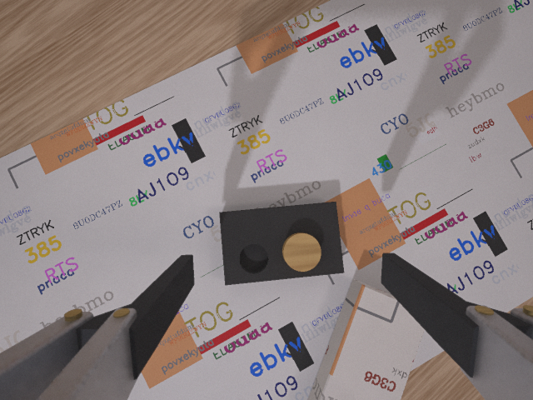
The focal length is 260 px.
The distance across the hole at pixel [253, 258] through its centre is 2 cm.
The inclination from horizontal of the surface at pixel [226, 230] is 1°.
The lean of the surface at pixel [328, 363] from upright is 1°.
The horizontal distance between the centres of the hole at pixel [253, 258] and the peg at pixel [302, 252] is 3 cm.
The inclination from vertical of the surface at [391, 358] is 90°.
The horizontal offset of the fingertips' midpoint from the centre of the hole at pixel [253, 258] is 2 cm.
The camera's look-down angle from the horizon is 85°.
